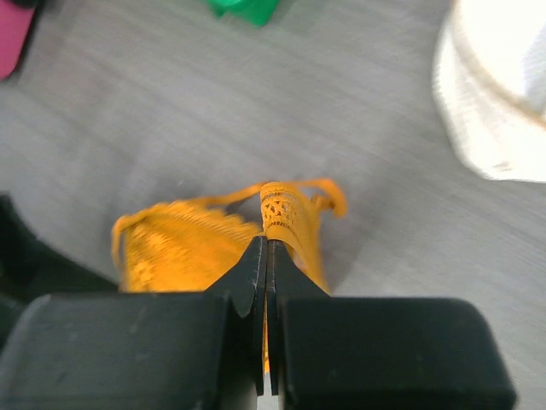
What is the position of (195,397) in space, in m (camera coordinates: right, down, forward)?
(-0.007, 0.017, 0.030)

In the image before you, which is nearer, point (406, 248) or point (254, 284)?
point (254, 284)

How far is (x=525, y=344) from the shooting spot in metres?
0.227

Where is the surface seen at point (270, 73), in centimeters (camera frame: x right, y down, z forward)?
(-0.3, -11.1, 28.2)

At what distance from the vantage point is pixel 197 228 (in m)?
0.240

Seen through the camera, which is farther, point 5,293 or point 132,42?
point 132,42

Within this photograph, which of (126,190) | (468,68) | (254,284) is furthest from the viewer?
(126,190)

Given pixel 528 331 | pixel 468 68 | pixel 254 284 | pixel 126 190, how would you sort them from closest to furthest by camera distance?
pixel 254 284 → pixel 468 68 → pixel 528 331 → pixel 126 190

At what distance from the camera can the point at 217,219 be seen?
0.795 feet

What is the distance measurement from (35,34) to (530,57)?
0.445 m

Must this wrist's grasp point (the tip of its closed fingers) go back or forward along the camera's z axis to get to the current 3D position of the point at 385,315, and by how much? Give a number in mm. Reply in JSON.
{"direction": "back", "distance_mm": 116}

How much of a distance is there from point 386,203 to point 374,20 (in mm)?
144

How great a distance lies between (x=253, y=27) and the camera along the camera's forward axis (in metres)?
0.287

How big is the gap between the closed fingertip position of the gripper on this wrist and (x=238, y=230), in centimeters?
9.1

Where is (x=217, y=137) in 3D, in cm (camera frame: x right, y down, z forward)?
(-5.0, -5.9, 29.4)

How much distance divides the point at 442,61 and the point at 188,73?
8.25 inches

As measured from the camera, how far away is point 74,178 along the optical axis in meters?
0.336

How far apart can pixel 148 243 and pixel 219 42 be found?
18.5 centimetres

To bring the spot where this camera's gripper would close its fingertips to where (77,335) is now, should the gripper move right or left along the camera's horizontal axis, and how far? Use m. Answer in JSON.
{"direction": "left", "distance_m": 0.016}

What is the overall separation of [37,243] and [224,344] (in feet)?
0.934

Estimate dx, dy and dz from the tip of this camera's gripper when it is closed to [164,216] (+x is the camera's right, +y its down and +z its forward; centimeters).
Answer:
(-7.9, -0.9, 9.8)

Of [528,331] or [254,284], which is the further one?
[528,331]

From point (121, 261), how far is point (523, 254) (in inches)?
12.96

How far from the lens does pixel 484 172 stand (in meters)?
0.222

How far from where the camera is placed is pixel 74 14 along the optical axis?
1.120 ft

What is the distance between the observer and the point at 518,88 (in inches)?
7.15

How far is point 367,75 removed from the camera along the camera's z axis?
260 millimetres
